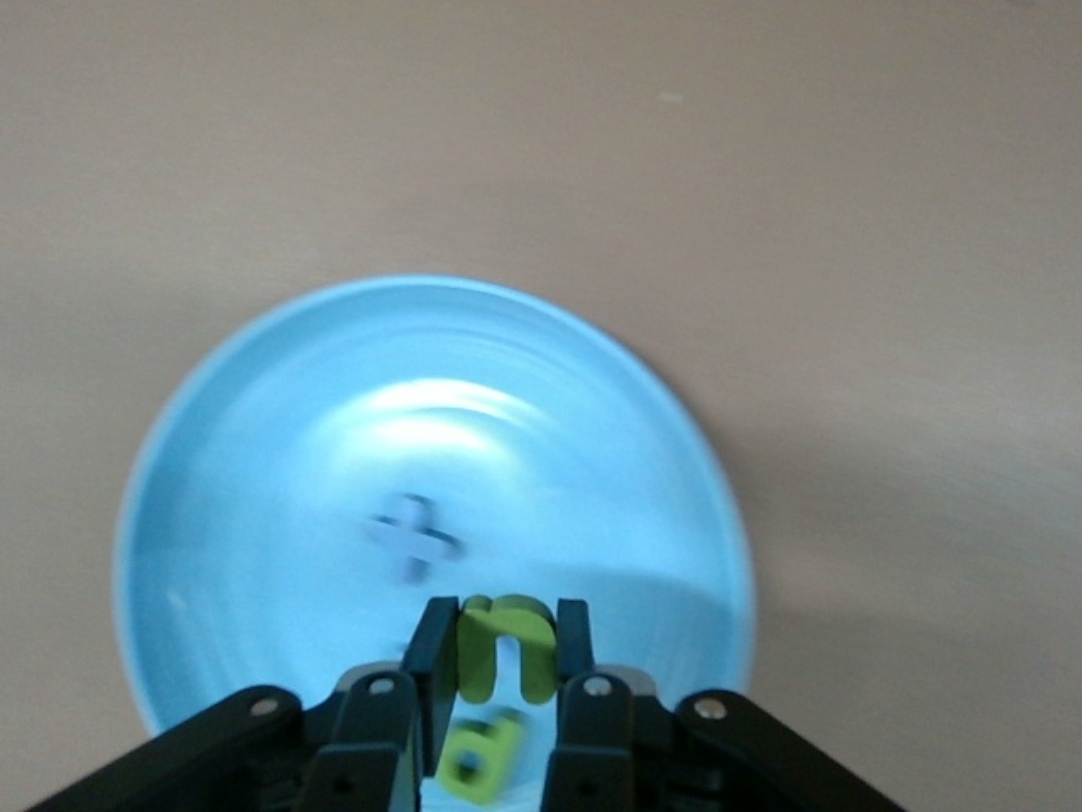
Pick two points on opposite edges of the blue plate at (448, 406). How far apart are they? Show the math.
Actual size ≈ 19.2 cm
Edges: (122, 512), (725, 479)
Size in pixels = √((725 − 122)² + (512 − 479)²) = 604 px
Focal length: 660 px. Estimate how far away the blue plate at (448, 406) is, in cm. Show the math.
Distance = focal length × actual size ÷ size in pixels = 660 × 19.2 ÷ 604 = 21.0 cm
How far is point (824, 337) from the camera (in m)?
0.213
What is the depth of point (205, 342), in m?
0.235
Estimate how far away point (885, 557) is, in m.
0.212
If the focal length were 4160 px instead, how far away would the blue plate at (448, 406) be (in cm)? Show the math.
Distance = focal length × actual size ÷ size in pixels = 4160 × 19.2 ÷ 604 = 132.2 cm
